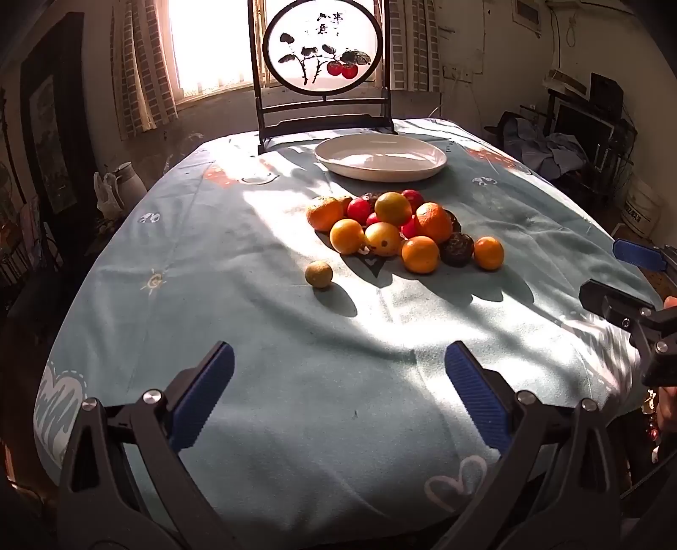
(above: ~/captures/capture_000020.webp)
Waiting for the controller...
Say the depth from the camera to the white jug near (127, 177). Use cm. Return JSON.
{"value_cm": 74.9}

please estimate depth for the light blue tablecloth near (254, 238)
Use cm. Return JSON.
{"value_cm": 31.4}

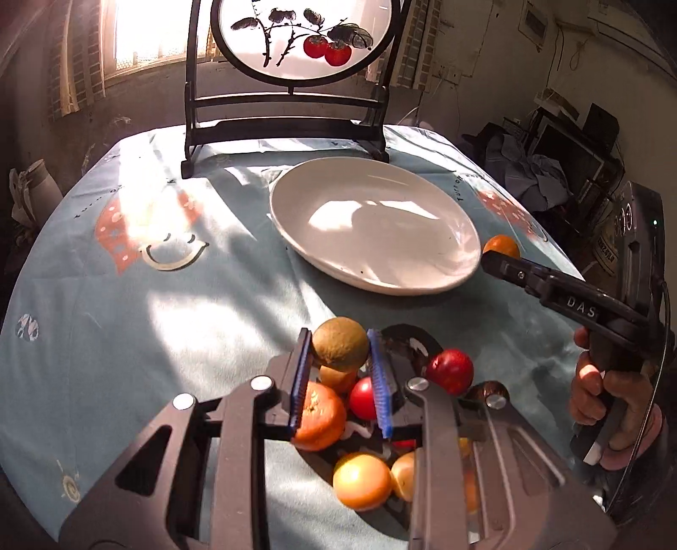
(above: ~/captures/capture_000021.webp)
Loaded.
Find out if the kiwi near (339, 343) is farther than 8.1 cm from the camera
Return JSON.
{"value": true}

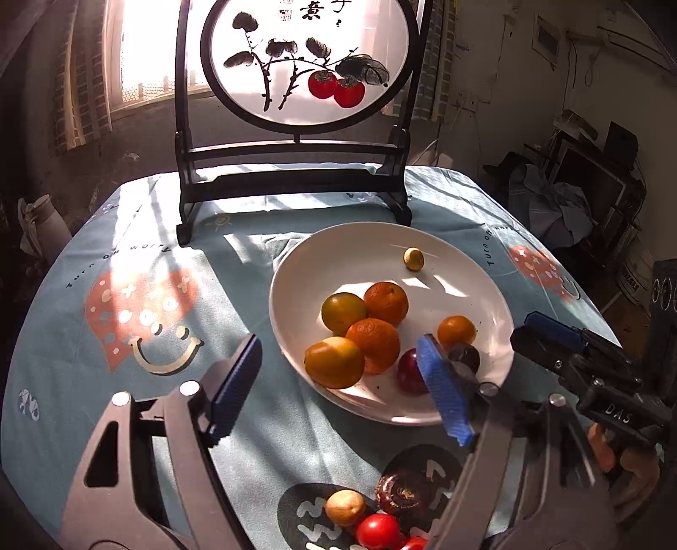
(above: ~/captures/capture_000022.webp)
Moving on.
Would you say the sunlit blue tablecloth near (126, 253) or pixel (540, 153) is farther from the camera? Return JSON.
{"value": "pixel (540, 153)"}

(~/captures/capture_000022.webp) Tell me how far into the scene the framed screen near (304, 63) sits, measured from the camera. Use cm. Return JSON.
{"value_cm": 27.1}

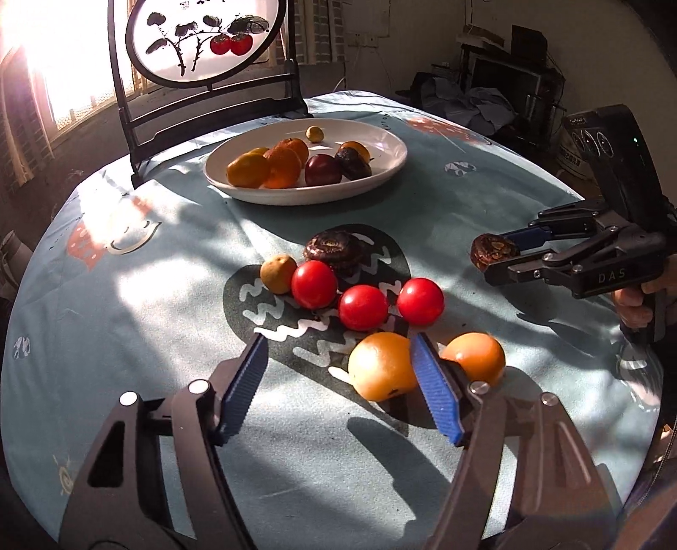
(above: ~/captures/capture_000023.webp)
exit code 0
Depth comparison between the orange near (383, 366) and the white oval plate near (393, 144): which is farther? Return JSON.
{"value": "white oval plate"}

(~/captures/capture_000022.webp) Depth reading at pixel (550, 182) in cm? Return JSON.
{"value_cm": 106.4}

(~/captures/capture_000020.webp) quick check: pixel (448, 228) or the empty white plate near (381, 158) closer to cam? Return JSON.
{"value": "pixel (448, 228)"}

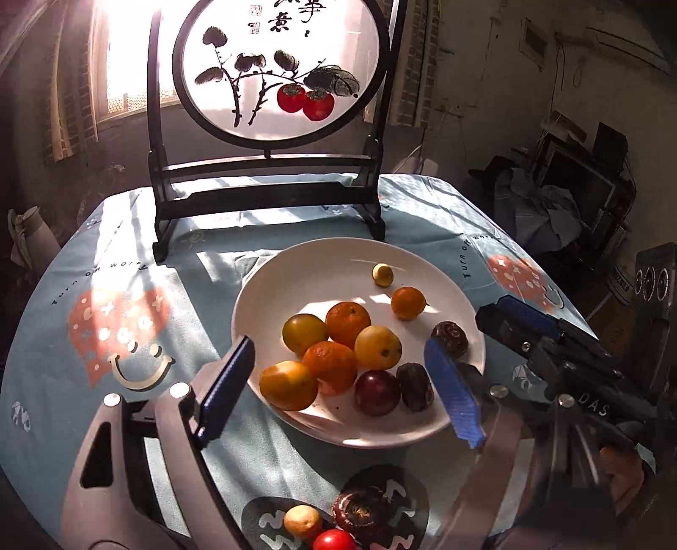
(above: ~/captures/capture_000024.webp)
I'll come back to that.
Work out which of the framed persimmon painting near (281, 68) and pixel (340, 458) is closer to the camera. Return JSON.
{"value": "pixel (340, 458)"}

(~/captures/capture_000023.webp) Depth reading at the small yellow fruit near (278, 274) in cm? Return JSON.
{"value_cm": 17.3}

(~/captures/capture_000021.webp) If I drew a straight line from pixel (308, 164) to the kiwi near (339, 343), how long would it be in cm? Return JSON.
{"value_cm": 29.4}

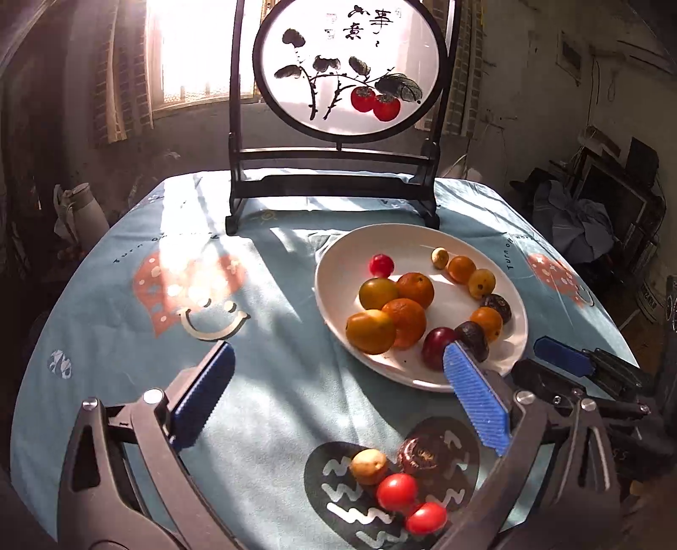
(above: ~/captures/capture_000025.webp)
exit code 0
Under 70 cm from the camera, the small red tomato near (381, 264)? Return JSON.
{"value": true}

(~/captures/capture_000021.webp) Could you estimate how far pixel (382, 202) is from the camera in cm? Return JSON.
{"value_cm": 35.2}

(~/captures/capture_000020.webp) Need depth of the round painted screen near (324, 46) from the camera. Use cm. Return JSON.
{"value_cm": 47.4}

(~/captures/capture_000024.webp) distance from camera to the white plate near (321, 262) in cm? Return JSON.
{"value_cm": 32.1}

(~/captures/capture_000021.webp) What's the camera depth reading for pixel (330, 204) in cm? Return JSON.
{"value_cm": 32.4}

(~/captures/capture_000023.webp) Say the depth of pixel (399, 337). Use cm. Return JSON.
{"value_cm": 12.9}

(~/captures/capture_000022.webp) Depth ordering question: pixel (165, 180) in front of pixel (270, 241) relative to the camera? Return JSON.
{"value": false}

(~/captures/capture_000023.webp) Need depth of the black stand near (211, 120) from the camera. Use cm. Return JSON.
{"value_cm": 39.7}

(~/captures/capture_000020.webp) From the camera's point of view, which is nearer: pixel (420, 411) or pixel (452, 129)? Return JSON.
{"value": "pixel (420, 411)"}

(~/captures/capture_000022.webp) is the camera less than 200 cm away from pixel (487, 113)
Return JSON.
{"value": true}

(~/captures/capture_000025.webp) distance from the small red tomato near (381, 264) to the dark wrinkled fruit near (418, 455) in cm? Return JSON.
{"value_cm": 21.3}

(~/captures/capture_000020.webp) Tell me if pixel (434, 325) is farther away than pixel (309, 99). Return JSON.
{"value": false}

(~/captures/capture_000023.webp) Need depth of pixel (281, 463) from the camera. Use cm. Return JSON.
{"value_cm": 10.6}

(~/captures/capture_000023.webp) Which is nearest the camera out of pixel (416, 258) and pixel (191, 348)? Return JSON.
{"value": "pixel (191, 348)"}

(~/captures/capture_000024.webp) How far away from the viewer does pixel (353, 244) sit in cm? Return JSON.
{"value_cm": 34.0}

